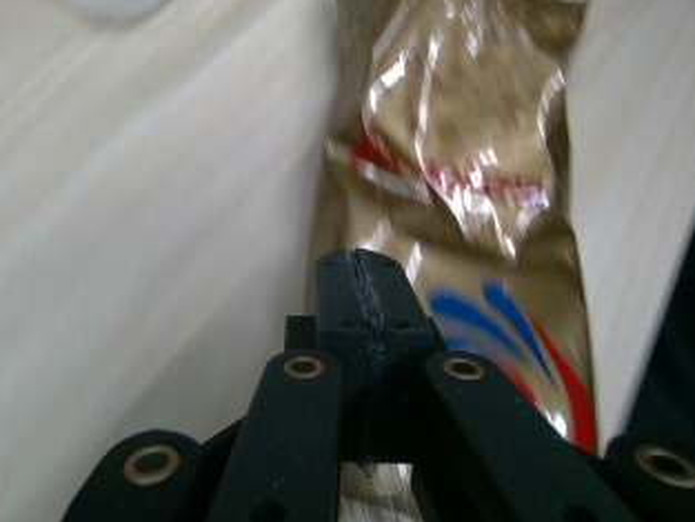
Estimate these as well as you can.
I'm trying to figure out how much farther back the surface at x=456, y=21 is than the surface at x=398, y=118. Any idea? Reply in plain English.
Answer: That's about 23 mm.
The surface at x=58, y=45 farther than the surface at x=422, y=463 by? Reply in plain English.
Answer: Just about 93 mm.
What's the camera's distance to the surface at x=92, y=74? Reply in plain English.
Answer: About 165 mm.
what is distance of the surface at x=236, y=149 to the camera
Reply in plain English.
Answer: Approximately 166 mm.
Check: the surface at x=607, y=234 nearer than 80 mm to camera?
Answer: No.
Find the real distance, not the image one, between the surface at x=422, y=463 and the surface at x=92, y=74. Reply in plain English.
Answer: It's about 169 mm.
